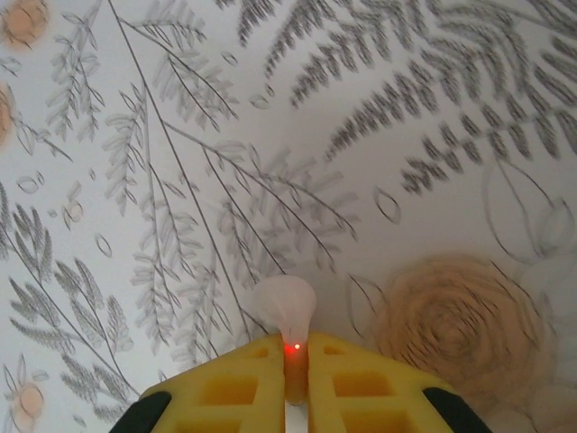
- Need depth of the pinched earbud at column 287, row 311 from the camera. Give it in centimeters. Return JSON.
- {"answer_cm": 9.5}
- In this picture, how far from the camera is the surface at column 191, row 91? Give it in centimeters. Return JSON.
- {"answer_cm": 10.8}
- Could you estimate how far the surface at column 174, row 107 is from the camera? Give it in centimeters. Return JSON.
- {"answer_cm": 10.9}
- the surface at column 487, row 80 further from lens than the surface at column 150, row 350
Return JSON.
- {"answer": false}
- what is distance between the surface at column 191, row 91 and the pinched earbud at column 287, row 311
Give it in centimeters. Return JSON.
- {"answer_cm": 7.2}
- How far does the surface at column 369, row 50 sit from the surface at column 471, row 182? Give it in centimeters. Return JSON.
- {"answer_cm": 4.4}
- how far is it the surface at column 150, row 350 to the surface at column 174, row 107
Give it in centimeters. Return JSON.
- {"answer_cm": 7.6}
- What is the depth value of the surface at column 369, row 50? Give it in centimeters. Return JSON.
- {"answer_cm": 9.4}
